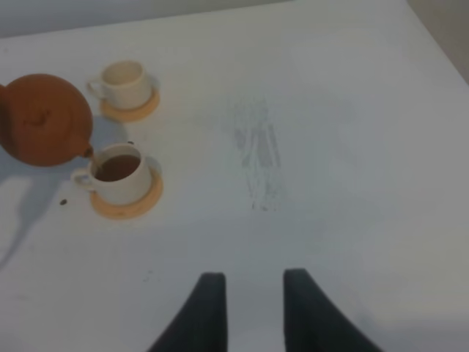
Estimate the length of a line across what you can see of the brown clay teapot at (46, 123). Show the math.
Physical size ≈ 7.3 cm
Endpoints: (46, 75), (46, 166)
Apparent size = 166 - 75 = 91 px
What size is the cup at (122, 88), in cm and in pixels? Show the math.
Physical size ≈ 5.6 cm
Endpoints: (107, 67), (137, 107)
Apparent size = √((137 - 107)² + (107 - 67)²) = 50 px
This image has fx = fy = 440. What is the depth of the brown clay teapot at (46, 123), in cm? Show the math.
Depth = focal length · physical size / apparent size = 440 · 7.3 / 91 = 35.3 cm
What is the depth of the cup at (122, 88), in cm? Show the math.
Depth = focal length · physical size / apparent size = 440 · 5.6 / 50 = 49.3 cm
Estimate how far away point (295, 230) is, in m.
0.396
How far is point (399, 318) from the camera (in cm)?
33.7
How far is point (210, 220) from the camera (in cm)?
41.2
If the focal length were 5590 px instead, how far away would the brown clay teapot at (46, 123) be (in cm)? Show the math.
Depth = focal length · physical size / apparent size = 5590 · 7.3 / 91 = 448.4 cm
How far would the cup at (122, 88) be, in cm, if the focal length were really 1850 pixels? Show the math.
Depth = focal length · physical size / apparent size = 1850 · 5.6 / 50 = 207.2 cm
